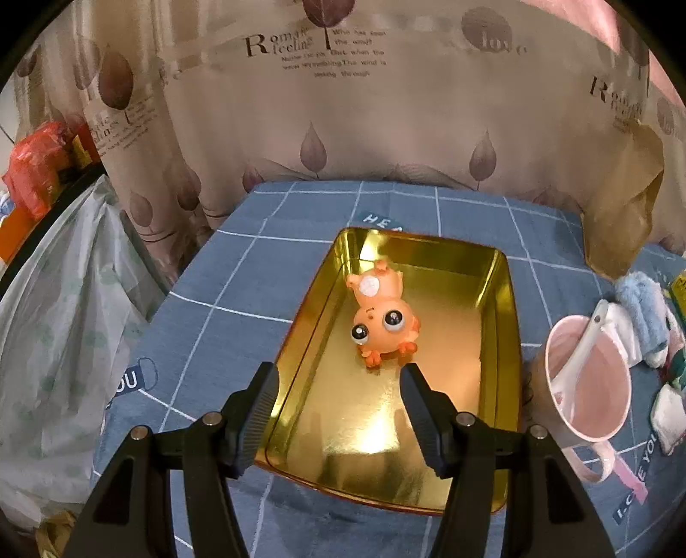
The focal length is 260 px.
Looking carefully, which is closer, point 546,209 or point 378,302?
point 378,302

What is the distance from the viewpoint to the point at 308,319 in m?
0.23

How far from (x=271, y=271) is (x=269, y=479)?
0.23 metres

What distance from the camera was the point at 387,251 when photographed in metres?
0.28

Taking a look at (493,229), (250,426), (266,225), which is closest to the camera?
(250,426)

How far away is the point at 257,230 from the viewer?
1.192 feet

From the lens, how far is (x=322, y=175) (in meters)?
0.43

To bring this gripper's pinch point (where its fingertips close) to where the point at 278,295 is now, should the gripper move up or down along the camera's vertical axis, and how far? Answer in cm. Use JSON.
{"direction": "up", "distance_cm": 3.5}

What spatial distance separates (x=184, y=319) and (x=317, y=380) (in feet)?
0.58

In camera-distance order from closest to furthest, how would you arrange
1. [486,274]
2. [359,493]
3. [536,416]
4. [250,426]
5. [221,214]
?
1. [250,426]
2. [536,416]
3. [359,493]
4. [486,274]
5. [221,214]

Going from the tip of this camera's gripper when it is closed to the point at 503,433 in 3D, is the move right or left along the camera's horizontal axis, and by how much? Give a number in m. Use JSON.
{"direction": "right", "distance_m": 0.056}

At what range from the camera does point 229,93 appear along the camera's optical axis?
32.0 cm

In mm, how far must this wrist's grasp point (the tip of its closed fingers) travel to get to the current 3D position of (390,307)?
86

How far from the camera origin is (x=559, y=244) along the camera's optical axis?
0.937 ft

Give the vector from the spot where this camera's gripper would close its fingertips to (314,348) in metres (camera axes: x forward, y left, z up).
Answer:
(0.104, 0.022, -0.013)

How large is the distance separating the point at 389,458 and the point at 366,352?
0.09 meters

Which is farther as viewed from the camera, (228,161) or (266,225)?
(228,161)

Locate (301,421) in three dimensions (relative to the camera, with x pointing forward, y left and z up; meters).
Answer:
(0.194, 0.030, -0.101)

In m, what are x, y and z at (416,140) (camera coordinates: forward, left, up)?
(0.345, -0.122, 0.241)

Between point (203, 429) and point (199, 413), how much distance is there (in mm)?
176

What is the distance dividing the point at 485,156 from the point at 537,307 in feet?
0.86

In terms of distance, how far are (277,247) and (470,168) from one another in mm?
334

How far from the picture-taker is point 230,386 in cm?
22.2

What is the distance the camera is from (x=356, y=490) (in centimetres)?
15.5

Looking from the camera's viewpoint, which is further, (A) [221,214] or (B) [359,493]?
(A) [221,214]

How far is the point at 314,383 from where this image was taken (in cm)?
21.5

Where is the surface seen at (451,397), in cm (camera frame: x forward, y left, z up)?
(19.3, -9.4, -8.4)
